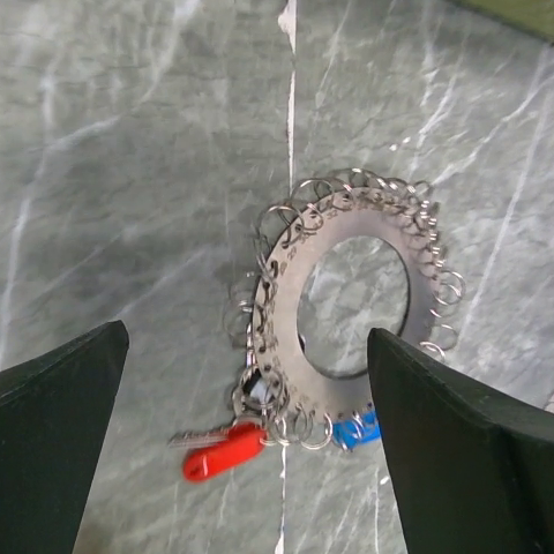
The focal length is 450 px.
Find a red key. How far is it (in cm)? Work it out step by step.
Location: (242, 444)
Opposite edges: (185, 476), (263, 429)
Apparent size = √((263 − 185)² + (476 − 429)²) = 91 px
True size ≈ 4.8 cm
Depth = focal length × true size / apparent size = 450 × 4.8 / 91 = 23.7 cm
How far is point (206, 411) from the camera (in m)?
0.23
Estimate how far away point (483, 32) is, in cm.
27.1
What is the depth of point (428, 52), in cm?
25.4
